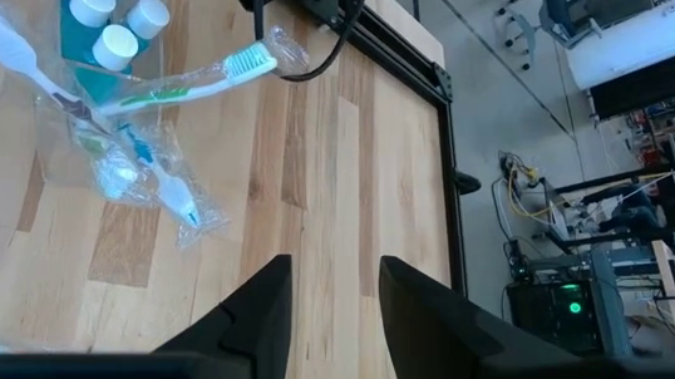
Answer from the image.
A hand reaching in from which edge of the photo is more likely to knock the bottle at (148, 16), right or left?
left

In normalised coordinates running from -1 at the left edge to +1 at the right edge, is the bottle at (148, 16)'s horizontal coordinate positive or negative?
negative

